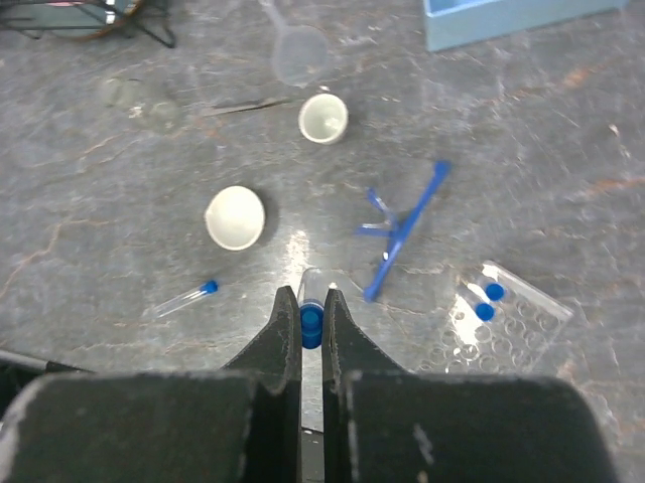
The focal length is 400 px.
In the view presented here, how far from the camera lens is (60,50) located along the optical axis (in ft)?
1.627

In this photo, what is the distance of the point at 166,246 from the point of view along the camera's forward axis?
45.0cm

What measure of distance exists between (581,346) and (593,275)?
0.064 m

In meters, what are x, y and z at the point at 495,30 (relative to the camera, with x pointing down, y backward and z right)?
(-0.191, -0.351, 0.158)

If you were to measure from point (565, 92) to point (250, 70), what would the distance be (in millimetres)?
311

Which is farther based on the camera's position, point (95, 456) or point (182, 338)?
point (182, 338)

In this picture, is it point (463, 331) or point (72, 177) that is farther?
point (72, 177)

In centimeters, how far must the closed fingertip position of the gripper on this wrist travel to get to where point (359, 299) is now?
25.0

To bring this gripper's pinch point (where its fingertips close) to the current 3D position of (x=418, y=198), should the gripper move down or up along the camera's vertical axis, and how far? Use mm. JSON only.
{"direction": "up", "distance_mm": 63}

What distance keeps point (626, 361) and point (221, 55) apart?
497 millimetres

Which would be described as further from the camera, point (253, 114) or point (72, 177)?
point (72, 177)

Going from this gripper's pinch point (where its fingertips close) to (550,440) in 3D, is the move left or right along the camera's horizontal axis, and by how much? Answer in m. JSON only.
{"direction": "right", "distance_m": 0.020}

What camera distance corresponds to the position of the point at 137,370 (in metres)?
0.458

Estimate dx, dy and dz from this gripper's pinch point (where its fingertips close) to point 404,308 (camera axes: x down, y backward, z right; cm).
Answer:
(4.3, -23.3, 8.4)

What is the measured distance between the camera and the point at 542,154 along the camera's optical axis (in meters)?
0.354

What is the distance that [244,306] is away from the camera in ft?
1.393

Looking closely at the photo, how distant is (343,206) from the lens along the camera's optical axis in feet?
1.310

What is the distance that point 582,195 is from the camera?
1.132 feet

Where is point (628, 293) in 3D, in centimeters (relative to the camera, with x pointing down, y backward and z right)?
(4.4, -33.4, 26.4)

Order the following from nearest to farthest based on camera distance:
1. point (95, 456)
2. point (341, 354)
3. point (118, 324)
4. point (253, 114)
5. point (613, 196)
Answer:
point (95, 456), point (341, 354), point (613, 196), point (253, 114), point (118, 324)

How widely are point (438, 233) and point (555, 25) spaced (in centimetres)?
21.4

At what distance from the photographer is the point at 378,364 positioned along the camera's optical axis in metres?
0.081

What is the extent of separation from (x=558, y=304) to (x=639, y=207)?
10.5 centimetres

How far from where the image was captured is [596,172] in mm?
342

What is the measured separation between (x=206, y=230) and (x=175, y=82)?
178 millimetres

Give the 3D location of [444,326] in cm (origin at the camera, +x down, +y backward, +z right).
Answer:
(8.0, -37.2, 11.8)

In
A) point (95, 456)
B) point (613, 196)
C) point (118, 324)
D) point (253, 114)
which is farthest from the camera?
point (118, 324)
